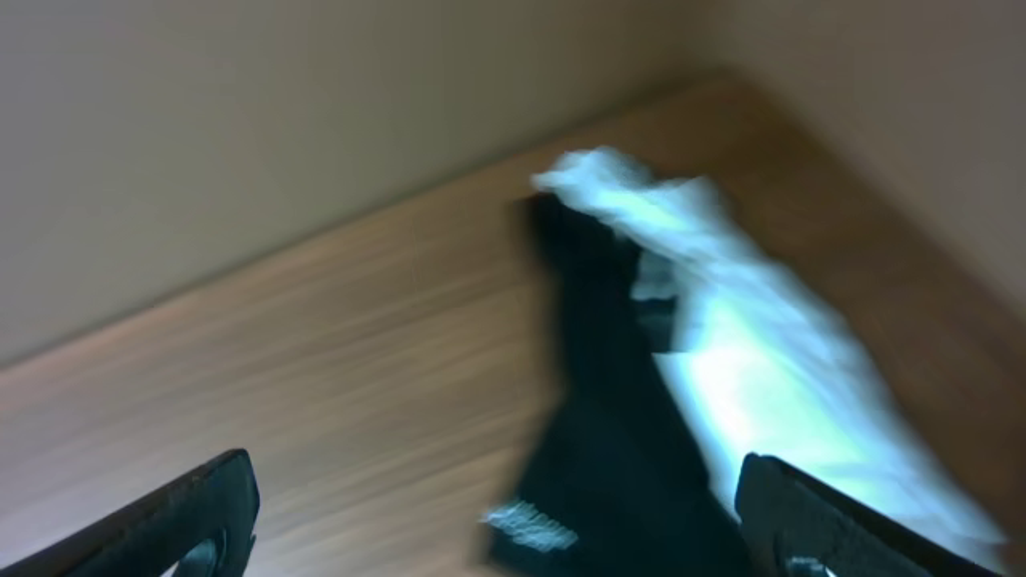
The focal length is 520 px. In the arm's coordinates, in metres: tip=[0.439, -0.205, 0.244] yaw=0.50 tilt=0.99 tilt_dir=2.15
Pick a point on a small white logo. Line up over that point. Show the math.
Small white logo: pixel (536, 531)
Going straight down, the gripper lands at: (560, 566)
Error right in the picture ≈ -0.013 m
Error up in the picture ≈ 0.018 m
Picture right, in the arm's axes = (cos(yaw), sin(yaw)) = (cos(0.50), sin(0.50)) = (0.878, 0.479)
Picture up, in the arm's axes = (-sin(yaw), cos(yaw)) = (-0.479, 0.878)
Move = error right · picture right + error up · picture up = -0.013 · (0.878, 0.479) + 0.018 · (-0.479, 0.878) = (-0.020, 0.010) m
New position = tip + move = (0.439, -0.205) + (-0.020, 0.010) = (0.419, -0.195) m
Distance to move = √((-0.020)² + 0.010²) = 0.022 m
Lined up before the move (within 0.02 m)? 0.022 ≥ 0.02, so no
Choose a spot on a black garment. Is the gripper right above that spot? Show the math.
Black garment: pixel (614, 481)
Going straight down, the gripper lands at: (560, 566)
Error right in the picture ≈ 0.036 m
Error up in the picture ≈ 0.045 m
Picture right, in the arm's axes = (cos(yaw), sin(yaw)) = (cos(0.50), sin(0.50)) = (0.878, 0.479)
Picture up, in the arm's axes = (-sin(yaw), cos(yaw)) = (-0.479, 0.878)
Move = error right · picture right + error up · picture up = 0.036 · (0.878, 0.479) + 0.045 · (-0.479, 0.878) = (0.010, 0.057) m
New position = tip + move = (0.439, -0.205) + (0.010, 0.057) = (0.449, -0.148) m
Distance to move = √(0.010² + 0.057²) = 0.058 m
Lined up (within 0.02 m)? 0.058 ≥ 0.02, so no
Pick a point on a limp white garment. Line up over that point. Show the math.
Limp white garment: pixel (775, 383)
Going straight down, the gripper lands at: (560, 566)
Error right in the picture ≈ 0.130 m
Error up in the picture ≈ 0.090 m
Picture right, in the arm's axes = (cos(yaw), sin(yaw)) = (cos(0.50), sin(0.50)) = (0.878, 0.479)
Picture up, in the arm's axes = (-sin(yaw), cos(yaw)) = (-0.479, 0.878)
Move = error right · picture right + error up · picture up = 0.130 · (0.878, 0.479) + 0.090 · (-0.479, 0.878) = (0.071, 0.141) m
New position = tip + move = (0.439, -0.205) + (0.071, 0.141) = (0.510, -0.064) m
Distance to move = √(0.071² + 0.141²) = 0.158 m
Lined up before the move (within 0.02 m)? 0.158 ≥ 0.02, so no
